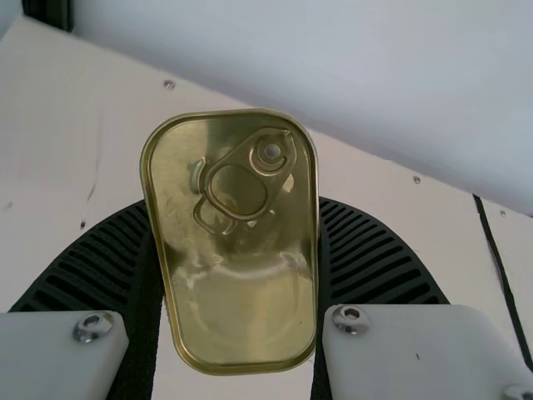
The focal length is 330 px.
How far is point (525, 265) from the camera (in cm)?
62.0
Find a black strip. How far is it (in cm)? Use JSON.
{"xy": [508, 293], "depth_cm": 55.4}
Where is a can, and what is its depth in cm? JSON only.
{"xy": [228, 177], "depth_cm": 9.8}
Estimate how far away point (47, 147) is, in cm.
30.8
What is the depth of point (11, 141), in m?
0.29
